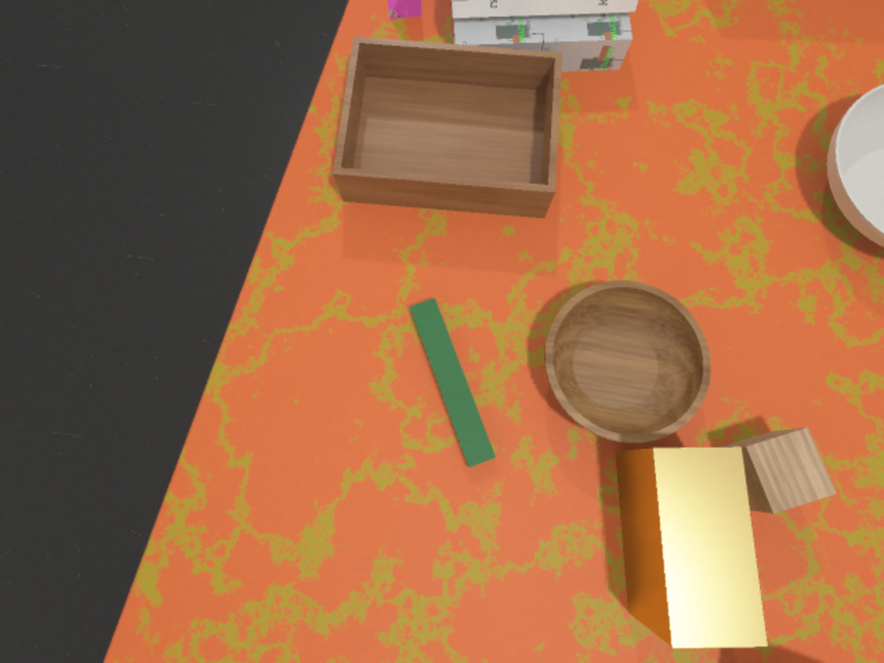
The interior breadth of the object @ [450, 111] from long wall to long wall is 10.1cm.
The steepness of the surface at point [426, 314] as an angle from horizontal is 0 degrees.
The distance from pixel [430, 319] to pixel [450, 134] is 14.9cm.
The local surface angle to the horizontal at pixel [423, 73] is 89 degrees.
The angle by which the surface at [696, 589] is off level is 0 degrees.
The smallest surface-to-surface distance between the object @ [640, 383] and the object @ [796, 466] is 3.3cm.
